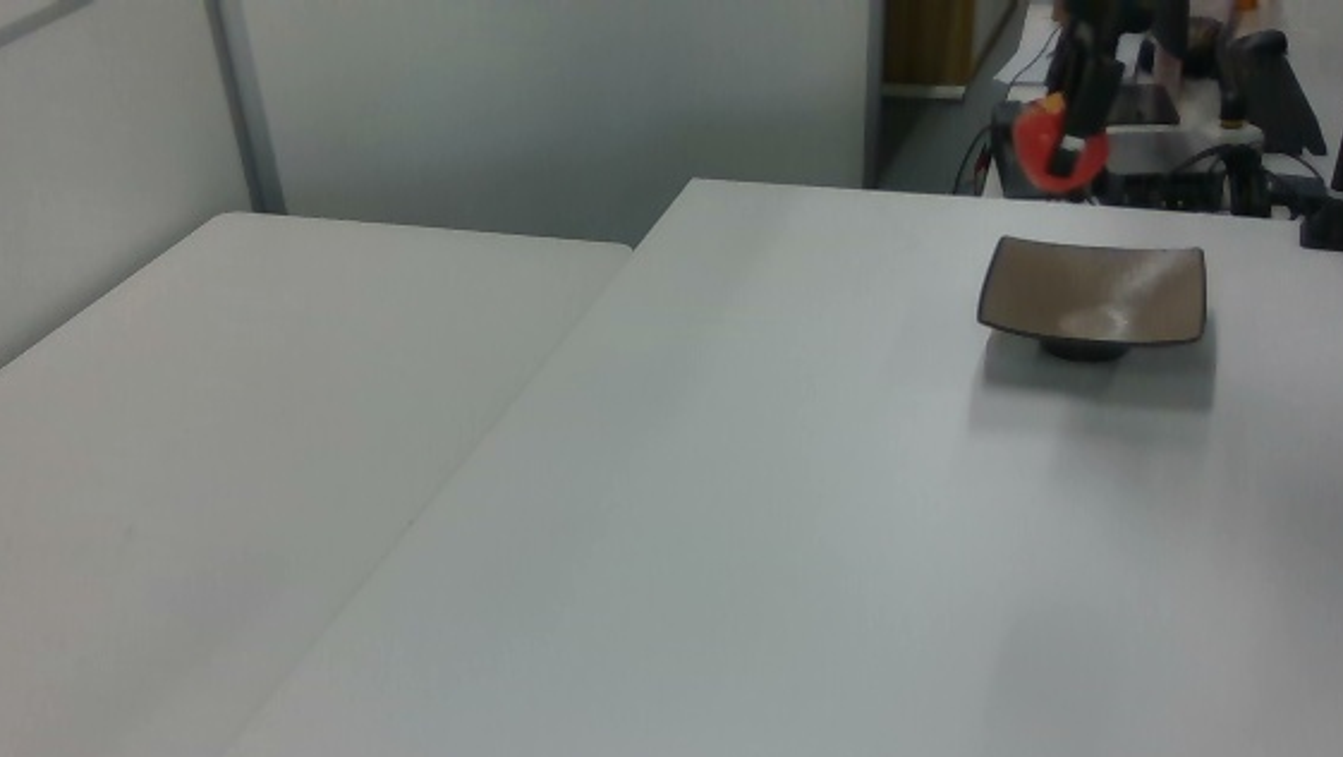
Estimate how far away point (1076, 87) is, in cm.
121.3
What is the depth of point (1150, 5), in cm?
116.6
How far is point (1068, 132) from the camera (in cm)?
120.6
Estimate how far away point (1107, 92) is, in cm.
116.9
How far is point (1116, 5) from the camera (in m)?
1.160
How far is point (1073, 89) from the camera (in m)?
1.203
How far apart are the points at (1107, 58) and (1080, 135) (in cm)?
6.2
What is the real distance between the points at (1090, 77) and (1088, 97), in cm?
1.5
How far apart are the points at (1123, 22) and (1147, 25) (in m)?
0.026
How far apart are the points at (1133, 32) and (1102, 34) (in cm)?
2.5
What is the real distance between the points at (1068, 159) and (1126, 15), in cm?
11.7
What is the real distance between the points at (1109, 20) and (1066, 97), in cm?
6.5
